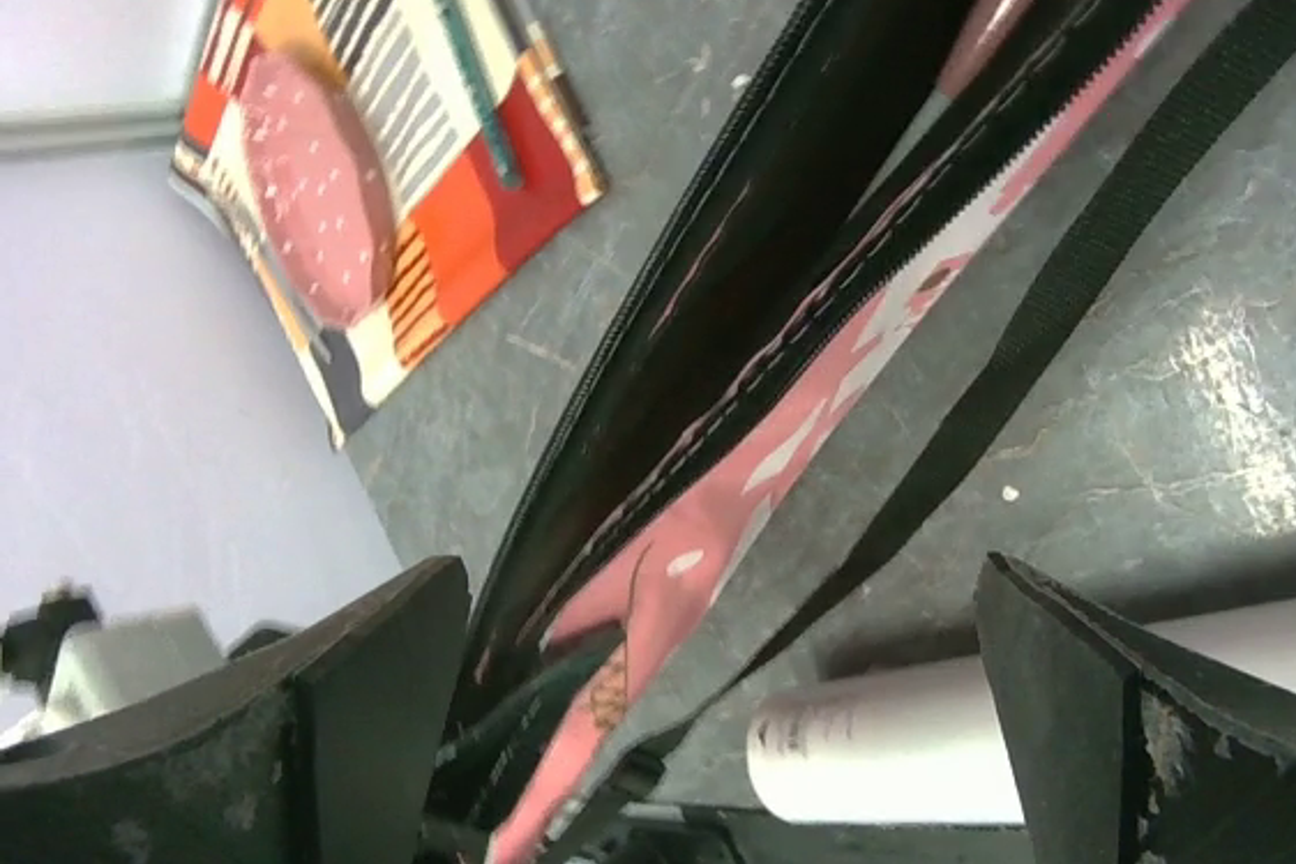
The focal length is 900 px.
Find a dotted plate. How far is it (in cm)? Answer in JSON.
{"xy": [310, 157], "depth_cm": 64.7}
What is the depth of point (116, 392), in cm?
79.4
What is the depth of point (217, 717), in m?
0.081
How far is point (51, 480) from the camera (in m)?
0.751
